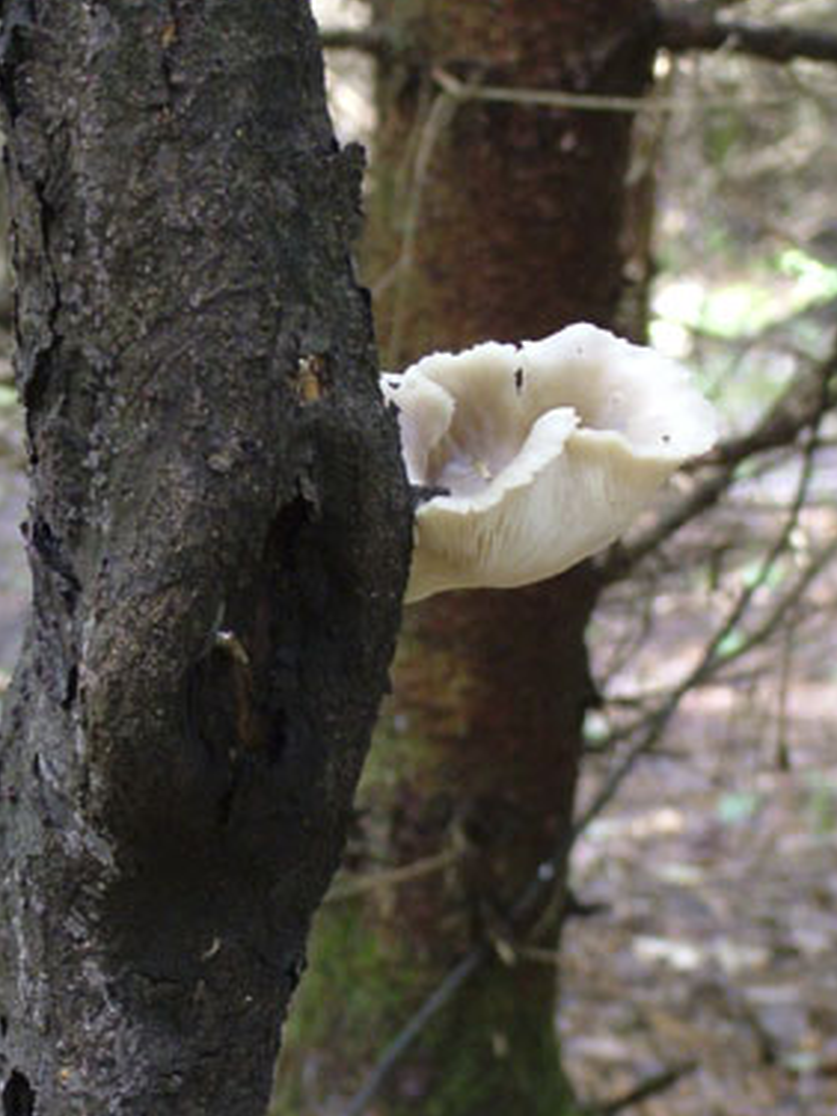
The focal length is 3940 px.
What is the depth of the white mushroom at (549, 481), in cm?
162.8
